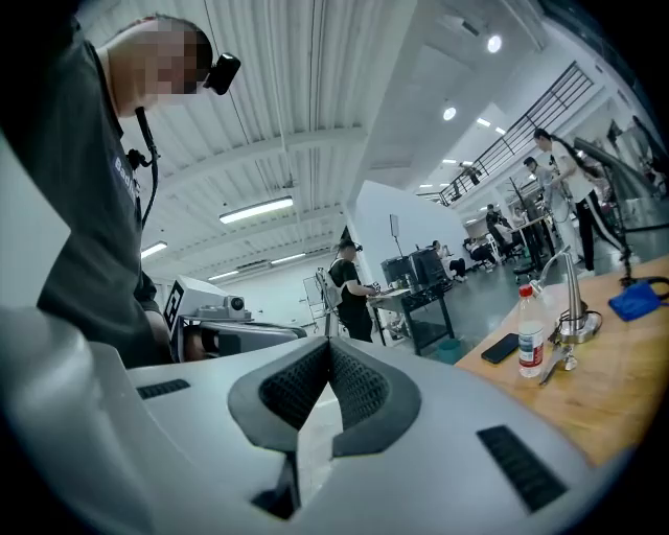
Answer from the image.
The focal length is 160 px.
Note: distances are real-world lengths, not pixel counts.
Input: distance between point [237, 217] and point [277, 200]? Tell me briefly.
Output: About 72 cm apart.
Input: Need the closer of point [351, 198] and point [243, 159] to the camera. Tell me briefly.
Output: Point [243, 159] sits closer.
Input: what is distance of point [237, 217] to the camera
Tell me briefly.
Output: That's 228 cm.
Input: How much distance separates the camera from point [213, 216]? Tell me briefly.
Output: About 248 cm from the camera.
Input: What's the depth to point [282, 312]? Tell me briefly.
Output: Looks like 460 cm.
Input: distance from camera to point [387, 318]? Tell me briefly.
Output: 231 cm, roughly.
Input: how far apart point [282, 312] and point [351, 198]
Tell me briefly.
Output: Best guess: 377 cm.
Input: What distance separates point [243, 159] from point [387, 318]? Tell me briefly.
Output: Best guess: 287 cm.
